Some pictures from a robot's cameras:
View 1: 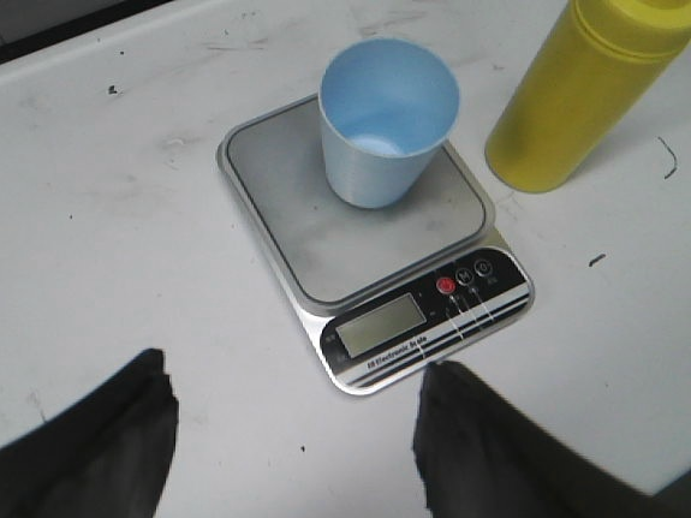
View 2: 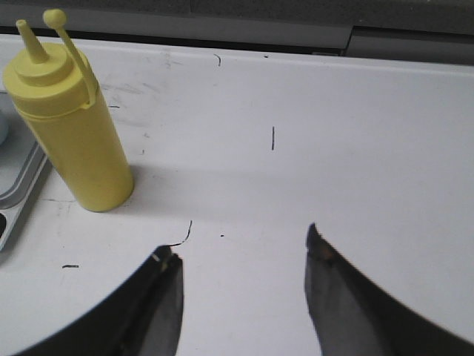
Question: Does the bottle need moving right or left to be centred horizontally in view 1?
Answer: left

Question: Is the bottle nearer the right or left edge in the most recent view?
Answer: left

